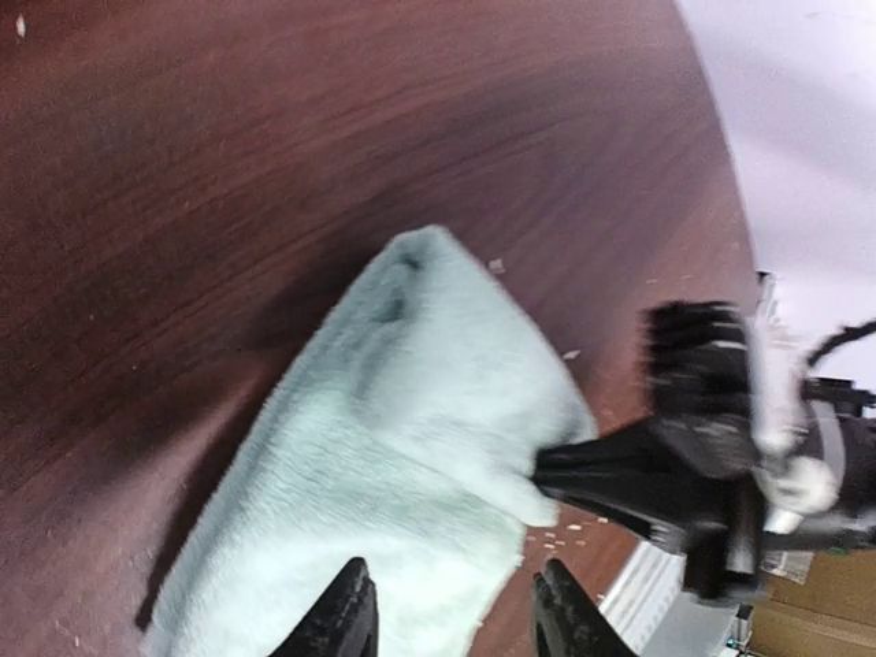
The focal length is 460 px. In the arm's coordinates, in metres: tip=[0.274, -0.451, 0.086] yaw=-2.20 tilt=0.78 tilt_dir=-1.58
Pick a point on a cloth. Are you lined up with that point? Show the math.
Cloth: pixel (397, 452)
Going straight down, the gripper lands at: (345, 509)
Gap right in the image ≈ 0.019 m
Gap up in the image ≈ 0.016 m
Image right, in the arm's axes = (cos(yaw), sin(yaw)) = (cos(-2.20), sin(-2.20)) = (-0.589, -0.808)
Image up, in the arm's axes = (-sin(yaw), cos(yaw)) = (0.808, -0.589)
Move = gap right × image right + gap up × image up = 0.019 × (-0.589, -0.808) + 0.016 × (0.808, -0.589) = (0.002, -0.025) m
Goal = tip + move = (0.274, -0.451) + (0.002, -0.025) = (0.276, -0.476) m
Distance to move = √(0.002² + (-0.025)²) = 0.025 m
Lined up (within 0.02 m)? 0.025 ≥ 0.02, so no
